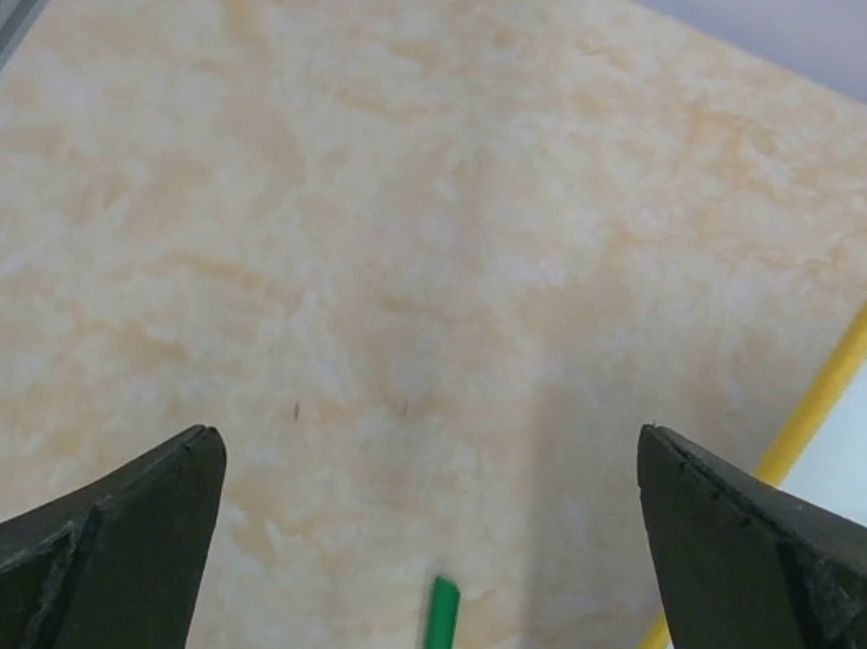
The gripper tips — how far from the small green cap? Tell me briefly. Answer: Something like 8.7 inches.
